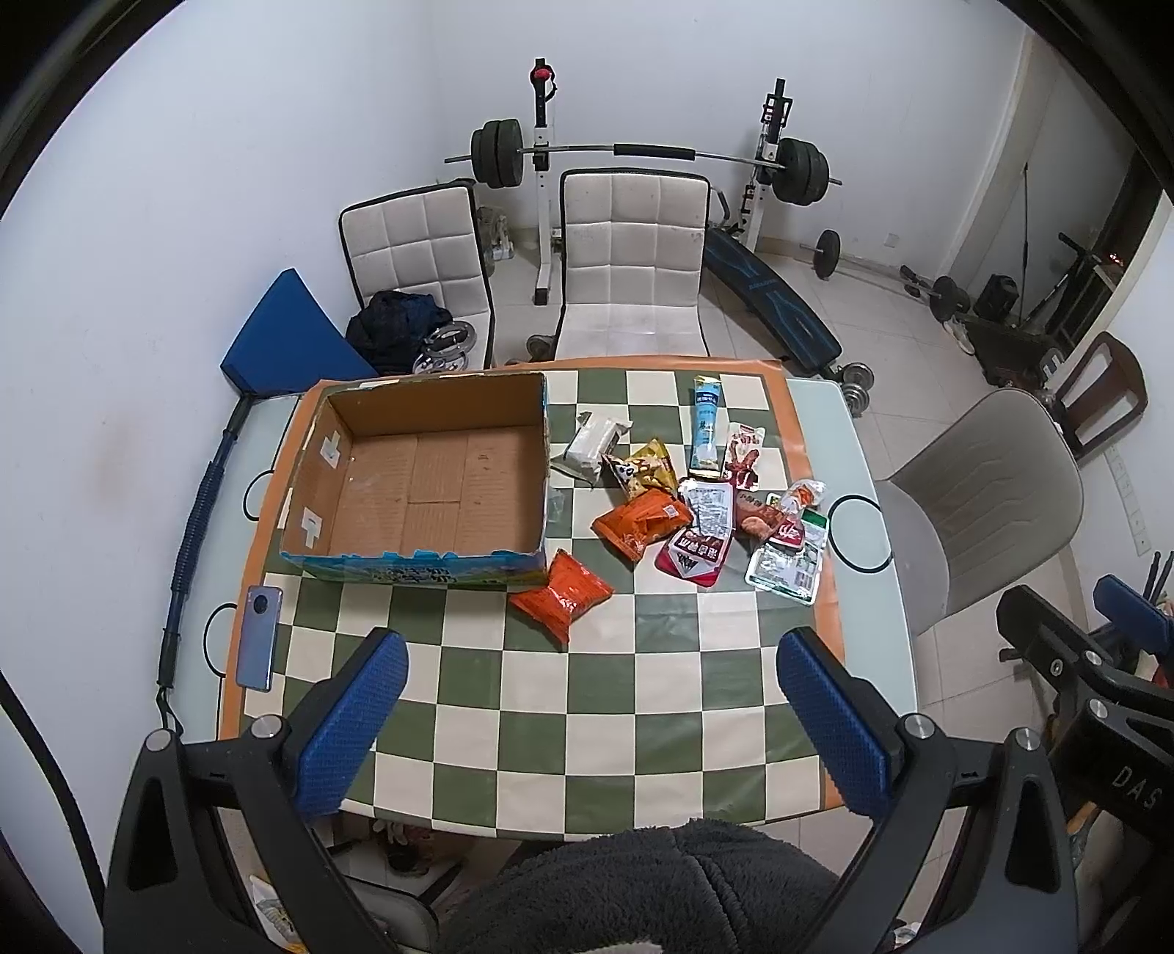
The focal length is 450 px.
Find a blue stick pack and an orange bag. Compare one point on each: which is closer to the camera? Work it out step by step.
Blue stick pack: at (706, 423), depth ≈ 62.0 cm
Orange bag: at (562, 595), depth ≈ 49.1 cm
Compare the depths: 49.1 < 62.0
Closer to the camera: orange bag
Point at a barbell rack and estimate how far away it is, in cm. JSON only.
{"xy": [647, 152], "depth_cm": 137.4}
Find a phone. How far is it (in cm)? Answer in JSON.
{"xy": [259, 637], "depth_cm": 48.0}
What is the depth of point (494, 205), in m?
1.875
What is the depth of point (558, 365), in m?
0.702
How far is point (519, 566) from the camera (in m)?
0.464
